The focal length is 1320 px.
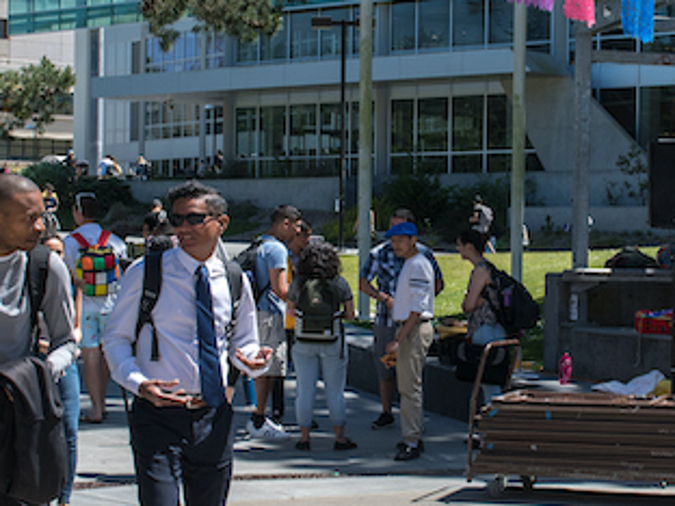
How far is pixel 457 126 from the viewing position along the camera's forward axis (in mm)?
43137

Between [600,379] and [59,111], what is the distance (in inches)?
461

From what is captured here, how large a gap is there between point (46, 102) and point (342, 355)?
11942 mm

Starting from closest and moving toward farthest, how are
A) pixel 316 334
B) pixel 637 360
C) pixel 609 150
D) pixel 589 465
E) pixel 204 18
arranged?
pixel 589 465
pixel 316 334
pixel 637 360
pixel 204 18
pixel 609 150

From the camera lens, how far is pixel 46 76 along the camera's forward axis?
21.1m

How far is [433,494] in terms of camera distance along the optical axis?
8.72 m

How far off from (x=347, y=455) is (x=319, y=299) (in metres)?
1.22

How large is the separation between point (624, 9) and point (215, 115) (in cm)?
4153

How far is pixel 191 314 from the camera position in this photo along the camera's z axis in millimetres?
4969

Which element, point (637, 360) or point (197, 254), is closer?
point (197, 254)

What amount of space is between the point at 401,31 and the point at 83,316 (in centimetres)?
3423

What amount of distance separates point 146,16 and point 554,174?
23595 mm

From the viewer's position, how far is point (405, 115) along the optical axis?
44.7 meters

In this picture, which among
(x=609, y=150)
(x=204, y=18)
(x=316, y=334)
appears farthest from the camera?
(x=609, y=150)

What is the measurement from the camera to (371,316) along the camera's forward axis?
19924 millimetres

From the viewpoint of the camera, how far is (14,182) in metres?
4.52

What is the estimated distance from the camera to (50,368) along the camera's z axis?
15.1ft

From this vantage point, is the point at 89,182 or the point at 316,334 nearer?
the point at 316,334

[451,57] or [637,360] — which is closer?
[637,360]

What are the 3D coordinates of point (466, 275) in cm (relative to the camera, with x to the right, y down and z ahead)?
(219, 39, 2241)

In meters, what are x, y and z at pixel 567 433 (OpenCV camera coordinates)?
(1.43, 1.12, 8.17)

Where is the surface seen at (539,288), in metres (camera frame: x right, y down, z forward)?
(3.20, 0.57, 20.76)

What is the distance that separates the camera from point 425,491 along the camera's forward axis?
29.0ft
